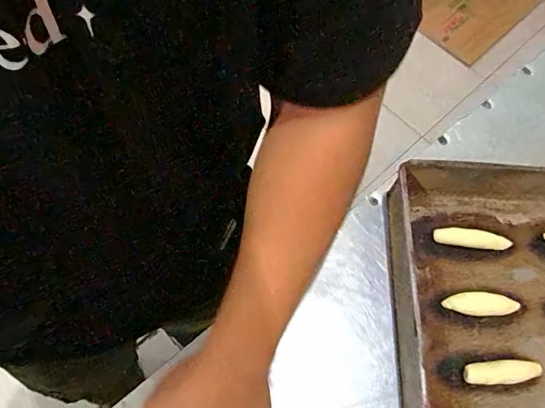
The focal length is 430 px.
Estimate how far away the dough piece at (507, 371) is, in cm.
37.9
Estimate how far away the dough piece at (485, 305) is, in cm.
40.3
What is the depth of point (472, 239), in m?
0.424
